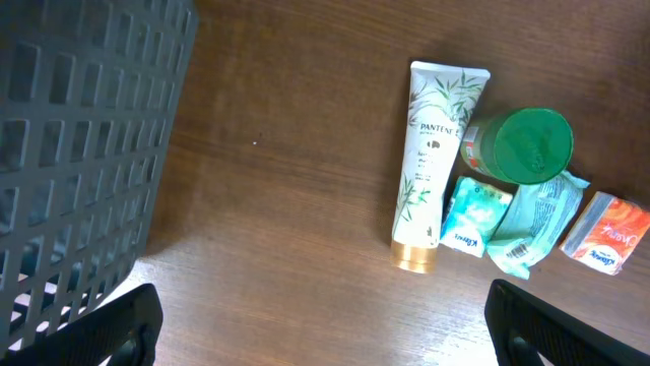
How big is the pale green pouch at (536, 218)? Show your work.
Actual size ~ 12.0 cm
Opposite edges: (506, 273), (563, 171)
Apparent size = sqrt((563 - 506)**2 + (273 - 171)**2) = 117 px
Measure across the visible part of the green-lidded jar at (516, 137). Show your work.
Actual size ~ 6.1 cm
Opposite edges: (516, 110), (516, 183)
Apparent size = 183 - 110 = 73 px
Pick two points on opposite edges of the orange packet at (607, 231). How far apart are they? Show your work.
Actual size ~ 7.1 cm
Opposite edges: (586, 264), (627, 202)
Apparent size = sqrt((627 - 586)**2 + (264 - 202)**2) = 74 px
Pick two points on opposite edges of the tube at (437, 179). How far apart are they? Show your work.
Actual size ~ 21.1 cm
Opposite edges: (426, 272), (451, 66)
Apparent size = sqrt((451 - 426)**2 + (272 - 66)**2) = 208 px
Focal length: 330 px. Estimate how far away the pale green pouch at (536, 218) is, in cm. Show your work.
Distance from the camera = focal length * actual size / apparent size = 330 * 12.0 / 117 = 33.8 cm
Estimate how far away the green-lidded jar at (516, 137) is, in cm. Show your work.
Distance from the camera = focal length * actual size / apparent size = 330 * 6.1 / 73 = 27.6 cm
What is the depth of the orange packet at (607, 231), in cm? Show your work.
Distance from the camera = focal length * actual size / apparent size = 330 * 7.1 / 74 = 31.7 cm
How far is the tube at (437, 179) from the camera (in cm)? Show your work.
Distance from the camera = focal length * actual size / apparent size = 330 * 21.1 / 208 = 33.5 cm
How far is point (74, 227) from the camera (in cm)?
23.2
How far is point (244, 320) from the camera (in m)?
0.403
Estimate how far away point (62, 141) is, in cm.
19.3
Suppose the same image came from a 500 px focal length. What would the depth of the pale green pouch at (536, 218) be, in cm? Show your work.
Distance from the camera = focal length * actual size / apparent size = 500 * 12.0 / 117 = 51.3 cm
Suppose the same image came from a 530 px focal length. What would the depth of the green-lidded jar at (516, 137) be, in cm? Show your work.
Distance from the camera = focal length * actual size / apparent size = 530 * 6.1 / 73 = 44.3 cm
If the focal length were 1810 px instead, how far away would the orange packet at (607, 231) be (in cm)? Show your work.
Distance from the camera = focal length * actual size / apparent size = 1810 * 7.1 / 74 = 173.7 cm
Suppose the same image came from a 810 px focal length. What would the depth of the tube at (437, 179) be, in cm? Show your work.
Distance from the camera = focal length * actual size / apparent size = 810 * 21.1 / 208 = 82.2 cm
